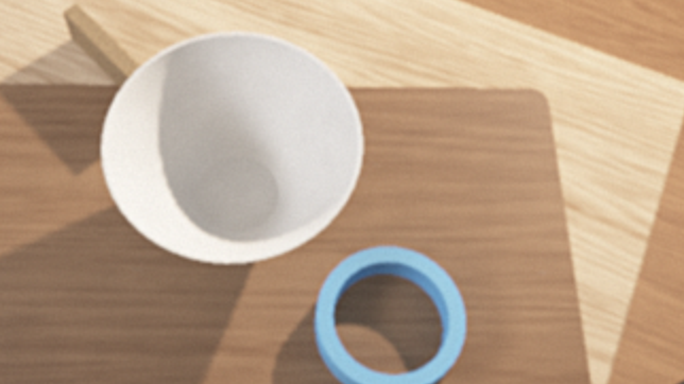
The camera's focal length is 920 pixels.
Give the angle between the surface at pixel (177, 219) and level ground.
57 degrees

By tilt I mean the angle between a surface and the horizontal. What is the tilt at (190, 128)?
57 degrees

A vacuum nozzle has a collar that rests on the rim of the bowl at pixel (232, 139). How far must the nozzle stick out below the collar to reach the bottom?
84 millimeters

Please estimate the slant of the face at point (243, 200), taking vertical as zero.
90 degrees

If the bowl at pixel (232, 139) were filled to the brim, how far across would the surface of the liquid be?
162 millimeters

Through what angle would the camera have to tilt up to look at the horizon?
65 degrees

